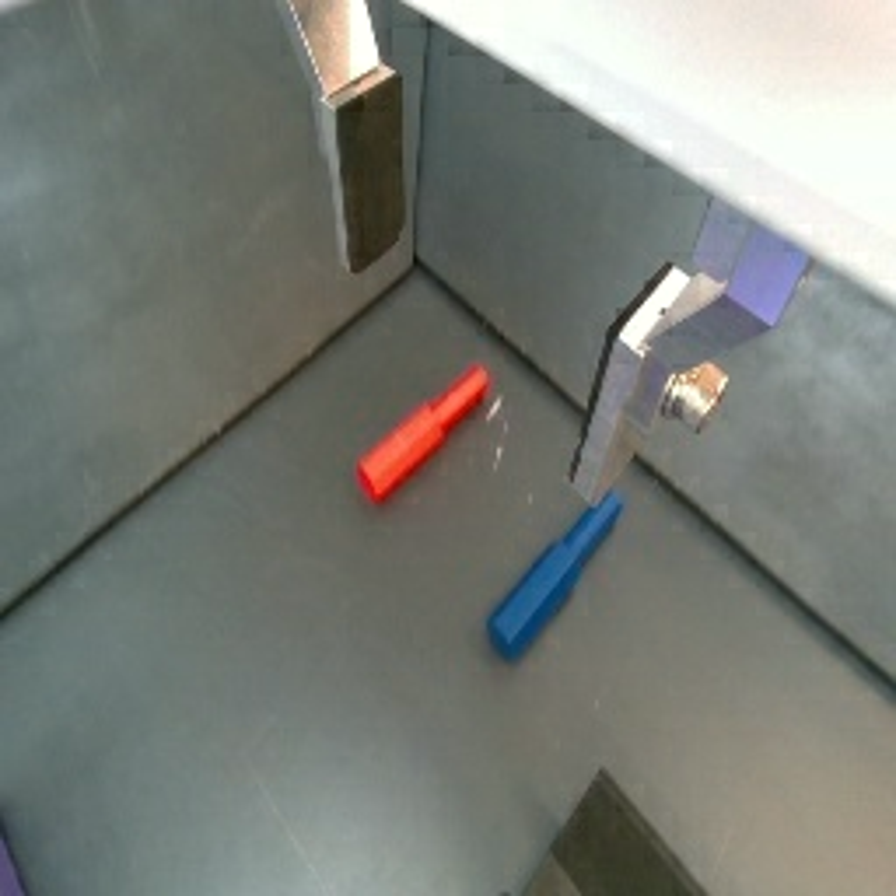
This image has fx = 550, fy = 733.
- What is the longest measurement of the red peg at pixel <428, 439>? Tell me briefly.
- About 102 mm, I think.
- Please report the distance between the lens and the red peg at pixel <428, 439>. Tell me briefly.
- Estimated at 348 mm.
